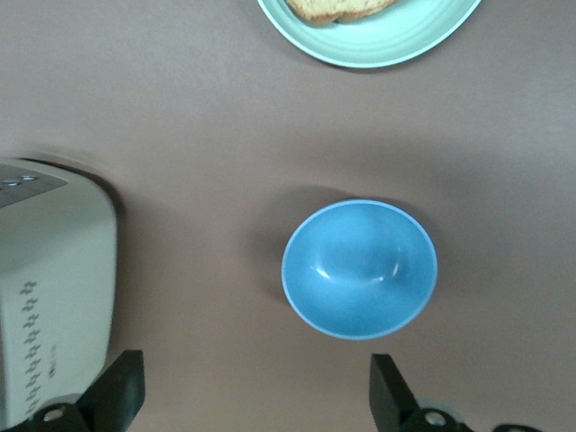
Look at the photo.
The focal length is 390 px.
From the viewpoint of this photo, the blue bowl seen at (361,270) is 15 inches away.
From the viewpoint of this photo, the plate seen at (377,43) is 13 inches away.
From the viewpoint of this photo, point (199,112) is 14 inches away.
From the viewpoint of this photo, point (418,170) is 14 inches away.
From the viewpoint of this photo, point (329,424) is 18 inches away.
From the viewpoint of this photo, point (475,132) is 14 inches away.
